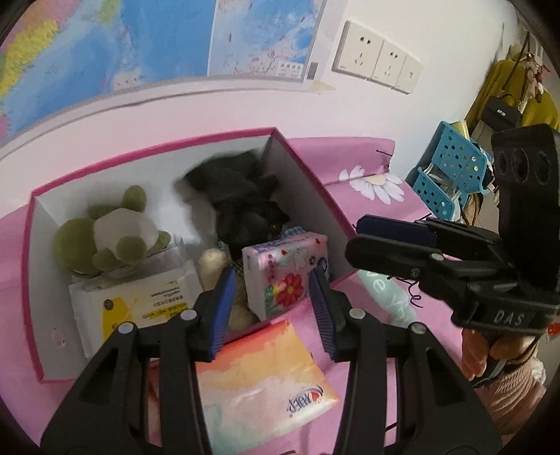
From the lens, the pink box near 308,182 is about 8.1 inches away.
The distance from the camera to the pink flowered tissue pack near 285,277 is 6.0 inches.
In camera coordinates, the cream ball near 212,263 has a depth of 6.6 inches.
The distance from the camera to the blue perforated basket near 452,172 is 21.8 inches.
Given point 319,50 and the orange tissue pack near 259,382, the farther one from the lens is point 319,50.
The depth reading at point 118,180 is 6.8 inches.
